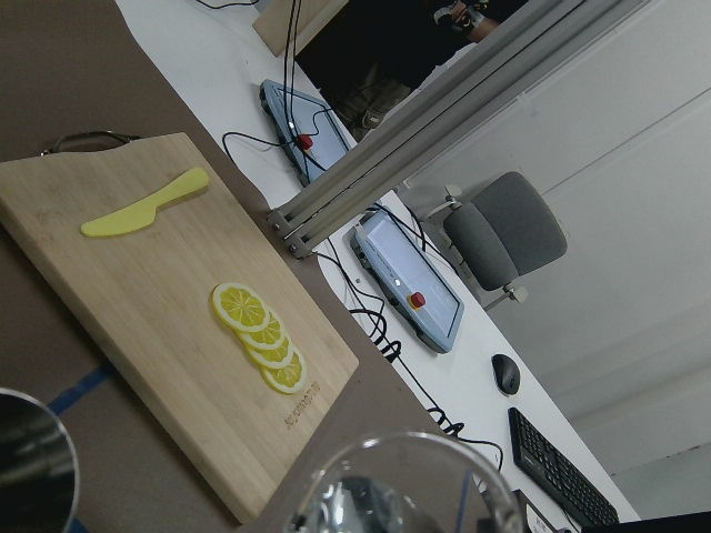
Operator: Compute the depth of point (597, 280) in camera coordinates. (Unit: feet)
Robot: 8.0 feet.
Operator: Is the camera more than 20 feet away from point (541, 150)? Reply YES or NO.
Robot: NO.
Operator: If I'm looking through this camera, how far away is point (18, 154)? (Unit: feet)
Robot: 1.4 feet.
Operator: Note to self: check how much farther point (656, 284) is from the camera than point (106, 449). (Unit: feet)
Robot: 6.5 feet.
Operator: Do you think point (576, 71) or point (537, 295) is closer to the camera?
Robot: Point (576, 71).
